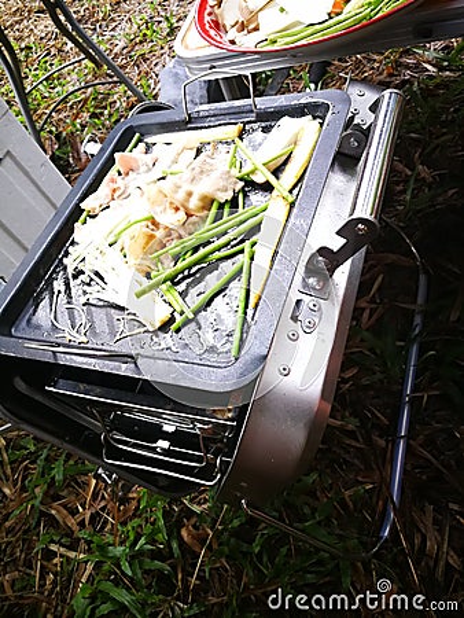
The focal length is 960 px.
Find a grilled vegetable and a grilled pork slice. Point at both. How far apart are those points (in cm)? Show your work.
Grilled vegetable: pixel (282, 206), depth ≈ 76.6 cm
Grilled pork slice: pixel (201, 184), depth ≈ 80.1 cm
Offset across the image ≈ 6.9 cm
Depth offset = 80.1 - 76.6 = 3.5 cm
Total distance = √(offset across the image² + depth offset²) = √(6.9² + 3.5²) = 7.7 cm
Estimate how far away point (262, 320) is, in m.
0.706
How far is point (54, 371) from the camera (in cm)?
81.6
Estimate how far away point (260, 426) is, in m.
0.681
